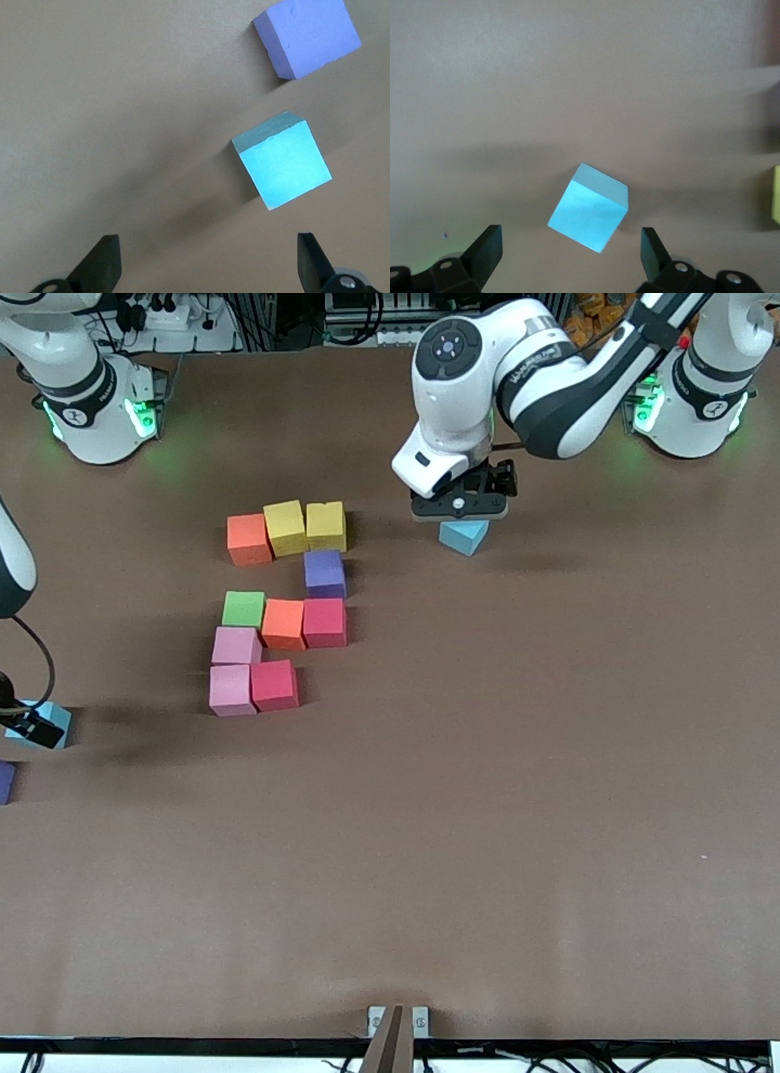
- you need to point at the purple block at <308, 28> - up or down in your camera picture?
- up
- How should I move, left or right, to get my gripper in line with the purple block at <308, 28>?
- right
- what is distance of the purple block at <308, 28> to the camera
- 23.2 centimetres
